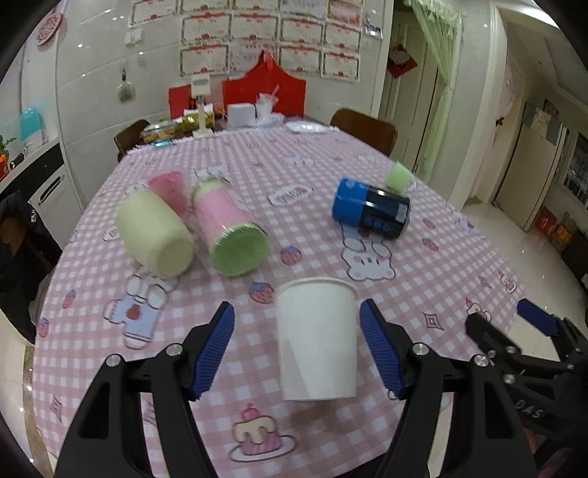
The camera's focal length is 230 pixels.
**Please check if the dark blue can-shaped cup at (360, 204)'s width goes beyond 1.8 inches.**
Yes.

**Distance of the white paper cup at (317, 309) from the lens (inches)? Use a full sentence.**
In this image, the depth of the white paper cup at (317, 309) is roughly 6.1 inches.

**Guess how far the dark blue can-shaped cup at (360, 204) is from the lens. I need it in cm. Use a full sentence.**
Seen from the camera, the dark blue can-shaped cup at (360, 204) lies at a depth of 30.2 centimeters.

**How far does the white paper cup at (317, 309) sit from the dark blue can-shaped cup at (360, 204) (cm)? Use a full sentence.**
The real-world distance between the dark blue can-shaped cup at (360, 204) and the white paper cup at (317, 309) is approximately 19.3 centimeters.

